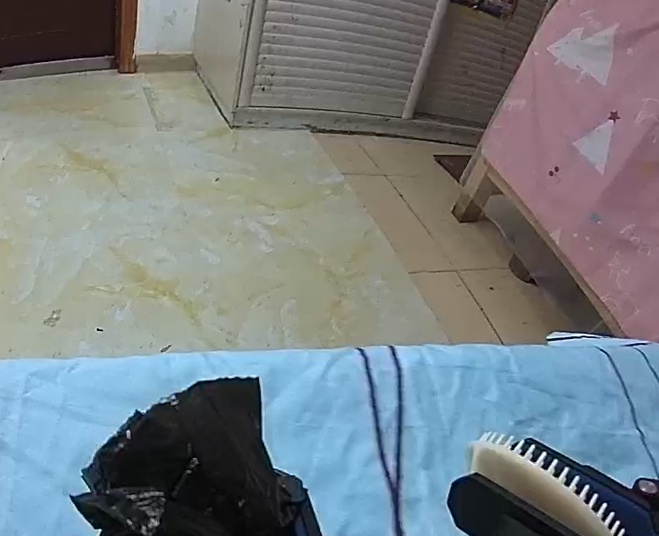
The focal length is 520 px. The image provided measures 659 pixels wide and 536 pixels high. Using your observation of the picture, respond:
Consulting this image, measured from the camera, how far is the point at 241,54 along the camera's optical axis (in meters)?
1.730

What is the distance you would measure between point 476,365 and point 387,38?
6.231 ft

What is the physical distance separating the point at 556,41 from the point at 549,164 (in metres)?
0.389

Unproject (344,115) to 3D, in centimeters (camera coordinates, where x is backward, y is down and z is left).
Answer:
(-205.5, -61.4, -8.0)

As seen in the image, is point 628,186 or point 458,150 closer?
point 628,186

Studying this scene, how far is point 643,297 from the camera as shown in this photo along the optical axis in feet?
3.988

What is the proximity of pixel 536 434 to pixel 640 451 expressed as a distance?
7.9 centimetres

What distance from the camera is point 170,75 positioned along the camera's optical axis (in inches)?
85.78

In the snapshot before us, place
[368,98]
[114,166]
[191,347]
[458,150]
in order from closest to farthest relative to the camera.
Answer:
[191,347] < [114,166] < [368,98] < [458,150]

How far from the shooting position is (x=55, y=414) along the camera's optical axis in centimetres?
16.0

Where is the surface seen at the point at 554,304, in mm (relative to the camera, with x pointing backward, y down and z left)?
(-1554, 80, -718)

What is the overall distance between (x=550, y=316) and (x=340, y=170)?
0.874 metres

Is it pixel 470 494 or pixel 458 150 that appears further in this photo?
pixel 458 150

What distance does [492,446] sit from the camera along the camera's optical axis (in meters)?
0.136

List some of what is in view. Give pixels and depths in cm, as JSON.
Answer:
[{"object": "yellowish tiled floor", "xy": [78, 211], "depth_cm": 136.1}, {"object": "crumpled black plastic bag", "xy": [188, 533], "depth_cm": 7.5}, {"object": "brush", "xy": [554, 493], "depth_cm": 12.2}]

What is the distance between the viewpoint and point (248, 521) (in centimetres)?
8.4

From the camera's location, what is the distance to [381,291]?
4.750 feet

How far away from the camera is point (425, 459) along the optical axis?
194 millimetres
